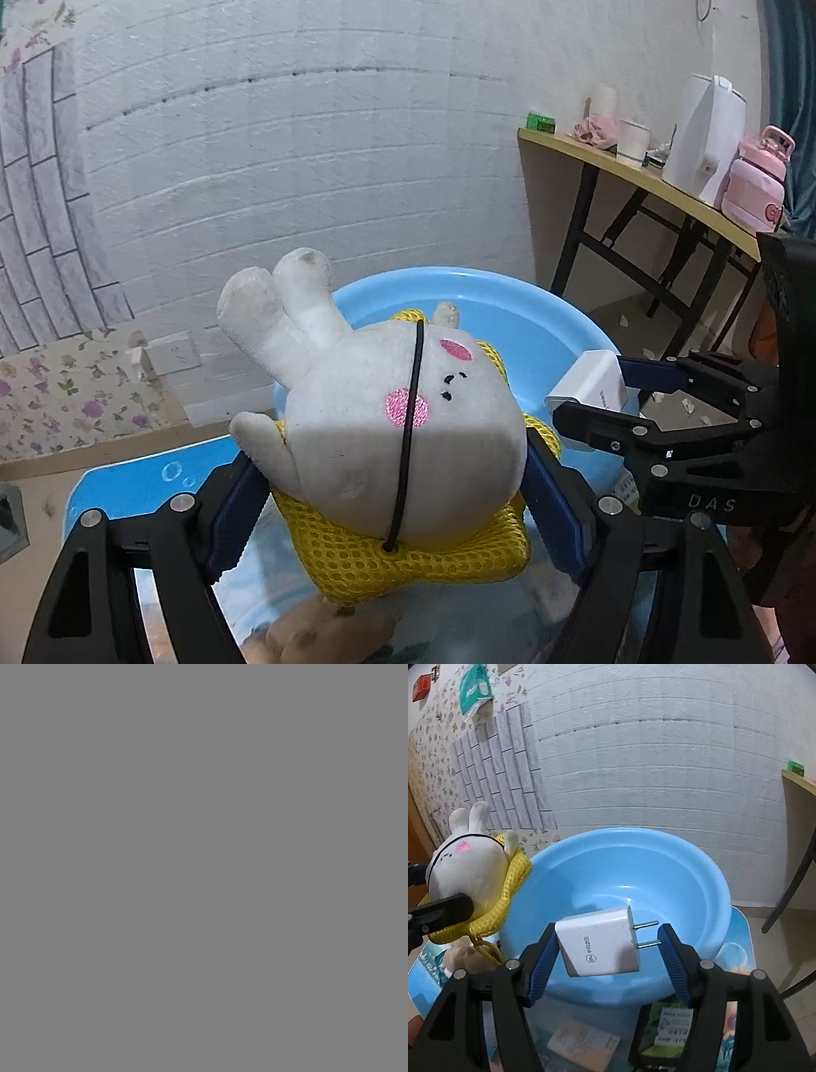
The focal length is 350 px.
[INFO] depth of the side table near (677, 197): 41 cm
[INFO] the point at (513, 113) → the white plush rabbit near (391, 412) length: 81 cm
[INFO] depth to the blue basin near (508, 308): 33 cm
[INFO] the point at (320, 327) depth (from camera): 11 cm
